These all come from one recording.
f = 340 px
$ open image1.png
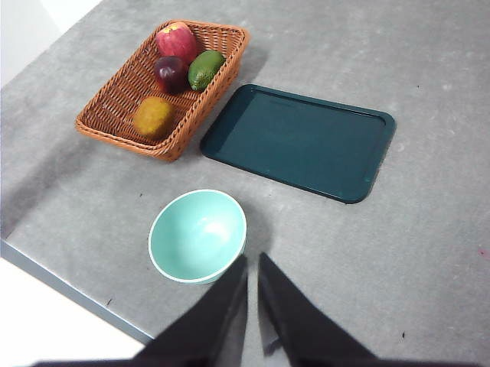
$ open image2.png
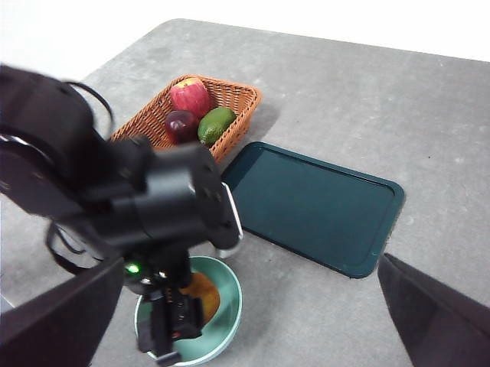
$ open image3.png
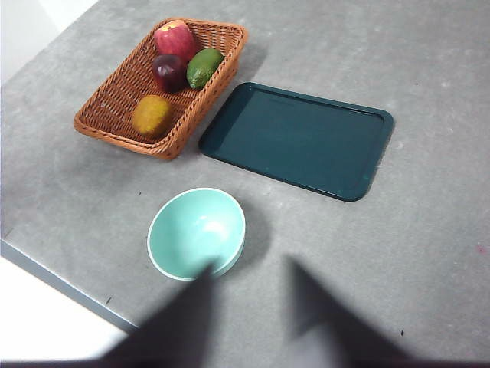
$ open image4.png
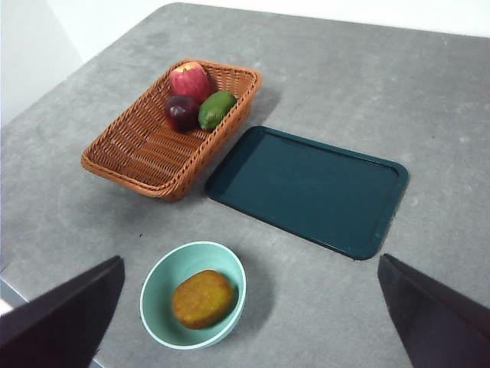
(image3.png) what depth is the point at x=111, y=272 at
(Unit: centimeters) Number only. 46.3
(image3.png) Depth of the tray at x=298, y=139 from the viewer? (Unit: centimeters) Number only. 52.0
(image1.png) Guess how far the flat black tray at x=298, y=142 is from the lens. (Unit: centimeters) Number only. 52.1
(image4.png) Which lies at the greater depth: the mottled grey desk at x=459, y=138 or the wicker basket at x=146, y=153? wicker basket
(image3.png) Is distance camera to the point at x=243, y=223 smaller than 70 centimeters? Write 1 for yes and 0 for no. 1
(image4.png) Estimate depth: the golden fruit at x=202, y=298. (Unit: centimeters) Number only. 39.1
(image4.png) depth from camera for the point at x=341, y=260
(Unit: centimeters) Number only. 43.0
